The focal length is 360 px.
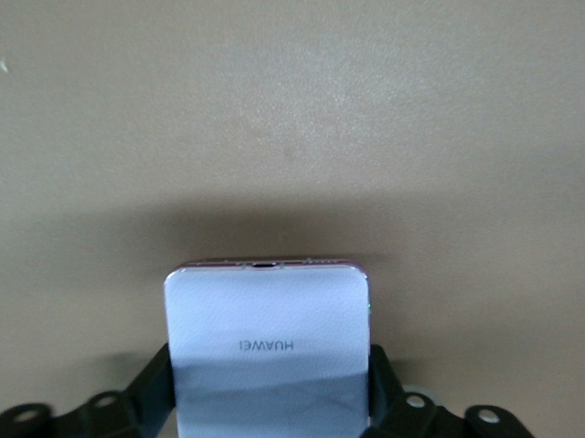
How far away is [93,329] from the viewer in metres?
0.14

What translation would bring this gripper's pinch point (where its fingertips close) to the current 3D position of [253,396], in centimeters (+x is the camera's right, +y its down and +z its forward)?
(-0.5, 0.0, -3.7)

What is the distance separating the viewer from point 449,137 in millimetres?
129

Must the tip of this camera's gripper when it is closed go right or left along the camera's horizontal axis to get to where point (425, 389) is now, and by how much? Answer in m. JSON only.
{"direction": "right", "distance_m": 0.063}

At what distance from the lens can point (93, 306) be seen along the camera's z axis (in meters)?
0.14

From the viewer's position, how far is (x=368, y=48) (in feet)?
0.41

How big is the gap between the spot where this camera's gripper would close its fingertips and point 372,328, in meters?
0.05

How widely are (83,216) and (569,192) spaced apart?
183mm

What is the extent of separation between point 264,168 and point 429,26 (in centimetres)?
7.7

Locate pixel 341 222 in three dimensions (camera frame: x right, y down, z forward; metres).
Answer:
(0.017, 0.000, 0.134)

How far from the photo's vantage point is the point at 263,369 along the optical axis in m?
0.13

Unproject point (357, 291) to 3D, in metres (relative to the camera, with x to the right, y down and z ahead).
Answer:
(0.021, 0.023, 0.121)

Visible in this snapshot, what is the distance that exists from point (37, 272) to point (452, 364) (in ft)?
0.55

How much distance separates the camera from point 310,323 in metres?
0.12

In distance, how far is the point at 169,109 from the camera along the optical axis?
0.13 meters

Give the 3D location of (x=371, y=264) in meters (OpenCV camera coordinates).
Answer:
(0.029, 0.016, 0.136)

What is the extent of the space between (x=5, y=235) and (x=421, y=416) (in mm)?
158

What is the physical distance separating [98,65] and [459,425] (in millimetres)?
166

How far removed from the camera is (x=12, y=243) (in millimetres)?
134

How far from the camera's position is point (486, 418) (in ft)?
0.32

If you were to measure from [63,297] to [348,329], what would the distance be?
11.0 centimetres
